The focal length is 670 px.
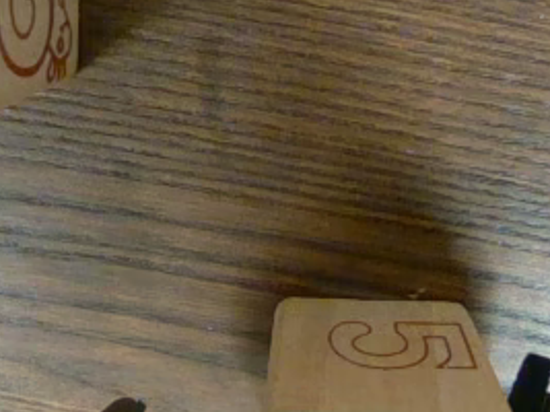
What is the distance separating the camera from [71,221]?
0.10 m

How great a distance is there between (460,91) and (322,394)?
4.6 centimetres

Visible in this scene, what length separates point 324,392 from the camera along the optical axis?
0.08 meters

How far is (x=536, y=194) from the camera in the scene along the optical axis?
0.10m

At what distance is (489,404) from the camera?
0.260 feet

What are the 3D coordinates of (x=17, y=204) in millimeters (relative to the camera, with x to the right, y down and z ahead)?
(-39, 0, 104)

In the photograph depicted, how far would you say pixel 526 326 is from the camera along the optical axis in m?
0.11

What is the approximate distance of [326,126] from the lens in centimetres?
9.7

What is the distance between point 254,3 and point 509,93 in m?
0.04

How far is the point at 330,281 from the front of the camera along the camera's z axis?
0.344 ft

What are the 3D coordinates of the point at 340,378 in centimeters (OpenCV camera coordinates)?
(0.8, 2.2, 8.5)

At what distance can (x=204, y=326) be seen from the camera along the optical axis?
0.358ft

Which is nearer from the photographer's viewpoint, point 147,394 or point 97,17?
point 97,17

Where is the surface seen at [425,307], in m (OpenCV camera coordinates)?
(0.023, 0.016, 0.102)

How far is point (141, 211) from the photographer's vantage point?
0.10 meters

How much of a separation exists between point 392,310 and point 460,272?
0.041 feet

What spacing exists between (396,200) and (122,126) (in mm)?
42

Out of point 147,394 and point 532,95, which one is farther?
point 147,394

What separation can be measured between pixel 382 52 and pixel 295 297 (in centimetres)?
4.0
